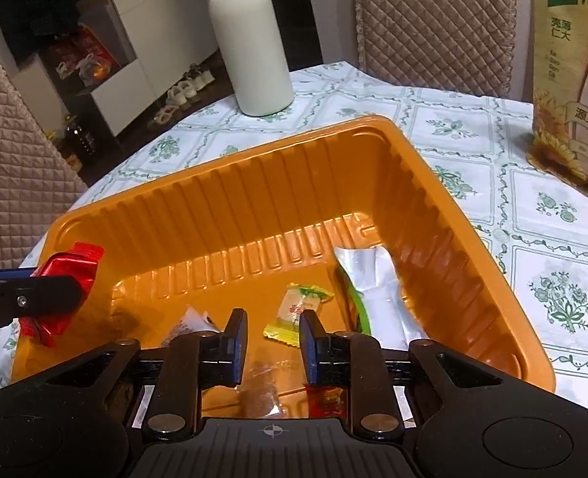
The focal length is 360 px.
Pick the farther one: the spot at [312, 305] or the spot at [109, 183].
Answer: The spot at [109, 183]
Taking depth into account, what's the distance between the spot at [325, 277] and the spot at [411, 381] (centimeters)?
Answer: Approx. 16.0 centimeters
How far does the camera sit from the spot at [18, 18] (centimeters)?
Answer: Approx. 124.3 centimeters
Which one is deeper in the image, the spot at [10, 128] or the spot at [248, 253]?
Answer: The spot at [10, 128]
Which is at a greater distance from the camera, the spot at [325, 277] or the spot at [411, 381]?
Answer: The spot at [325, 277]
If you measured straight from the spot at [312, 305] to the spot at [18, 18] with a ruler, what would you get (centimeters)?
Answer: Approx. 216.2 centimeters
